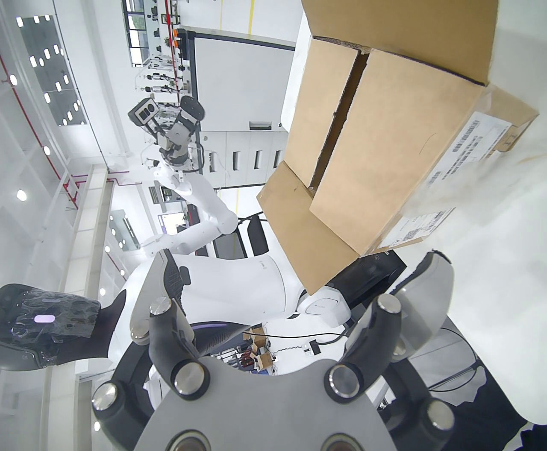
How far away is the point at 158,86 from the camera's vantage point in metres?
4.32

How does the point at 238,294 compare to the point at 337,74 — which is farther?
the point at 238,294

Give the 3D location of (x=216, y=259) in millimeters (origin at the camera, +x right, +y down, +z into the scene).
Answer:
(-164, 98, 625)

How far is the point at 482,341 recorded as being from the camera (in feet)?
1.01

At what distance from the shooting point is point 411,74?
0.19 metres

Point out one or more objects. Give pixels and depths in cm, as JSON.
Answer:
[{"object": "white label", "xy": [466, 145], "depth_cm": 19.4}]

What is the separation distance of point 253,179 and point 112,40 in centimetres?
505.1

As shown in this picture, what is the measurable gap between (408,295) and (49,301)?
2.209ft

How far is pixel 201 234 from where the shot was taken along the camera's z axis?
0.78 meters

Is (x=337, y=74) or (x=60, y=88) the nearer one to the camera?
(x=337, y=74)

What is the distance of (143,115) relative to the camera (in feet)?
1.50

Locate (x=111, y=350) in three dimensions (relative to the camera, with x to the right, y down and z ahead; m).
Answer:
(-0.372, 0.284, 0.466)

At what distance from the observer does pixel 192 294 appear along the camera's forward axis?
490mm

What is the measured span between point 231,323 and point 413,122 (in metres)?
0.54

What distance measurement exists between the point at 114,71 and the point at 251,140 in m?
5.11

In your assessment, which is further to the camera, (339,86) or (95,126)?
(95,126)

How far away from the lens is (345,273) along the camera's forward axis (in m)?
0.97

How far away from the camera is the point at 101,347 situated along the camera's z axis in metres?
0.47
